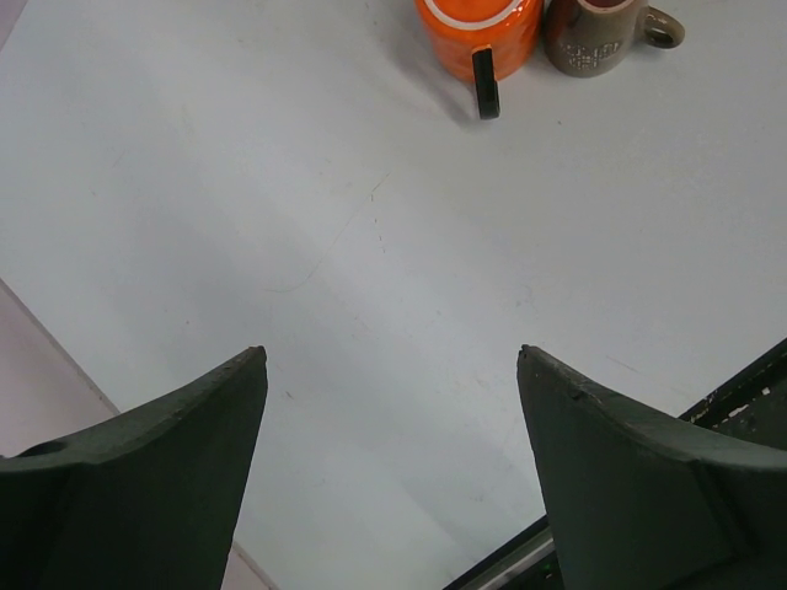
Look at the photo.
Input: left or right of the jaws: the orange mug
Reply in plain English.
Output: Right!
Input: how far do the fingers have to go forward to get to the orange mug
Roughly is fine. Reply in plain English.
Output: Something like 24 centimeters.
